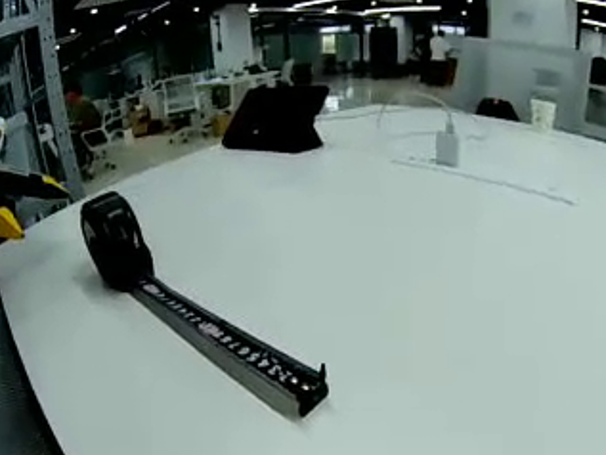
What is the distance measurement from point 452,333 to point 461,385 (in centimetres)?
4.8

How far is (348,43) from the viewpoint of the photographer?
520.7cm

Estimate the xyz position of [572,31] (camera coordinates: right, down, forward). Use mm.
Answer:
(3036, -2530, 3653)

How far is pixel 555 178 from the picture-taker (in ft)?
1.774

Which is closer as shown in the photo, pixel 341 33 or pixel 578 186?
pixel 578 186

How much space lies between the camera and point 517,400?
0.197 metres

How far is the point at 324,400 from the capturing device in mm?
218

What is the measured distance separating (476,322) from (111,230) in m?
0.323

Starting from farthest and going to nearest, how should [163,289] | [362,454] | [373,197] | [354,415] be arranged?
[373,197], [163,289], [354,415], [362,454]

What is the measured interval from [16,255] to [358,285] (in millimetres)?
490

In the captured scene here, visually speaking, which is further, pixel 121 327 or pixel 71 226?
pixel 71 226

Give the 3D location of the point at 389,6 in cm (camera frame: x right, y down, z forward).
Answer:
(107.0, -313.4, 498.0)

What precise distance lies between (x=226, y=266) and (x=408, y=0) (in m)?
5.715

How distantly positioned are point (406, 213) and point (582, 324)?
0.764 ft

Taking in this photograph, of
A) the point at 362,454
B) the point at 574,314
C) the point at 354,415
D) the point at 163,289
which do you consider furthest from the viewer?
the point at 163,289

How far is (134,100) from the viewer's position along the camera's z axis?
14.464 feet

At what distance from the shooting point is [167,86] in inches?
154.90

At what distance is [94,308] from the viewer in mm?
331

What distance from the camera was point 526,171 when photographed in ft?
1.870

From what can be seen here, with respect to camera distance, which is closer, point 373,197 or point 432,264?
point 432,264

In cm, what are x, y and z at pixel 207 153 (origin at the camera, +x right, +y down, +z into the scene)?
(-18.7, -14.6, 77.0)

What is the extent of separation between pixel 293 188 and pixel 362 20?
18.070 feet

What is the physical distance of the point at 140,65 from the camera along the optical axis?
200.65 inches
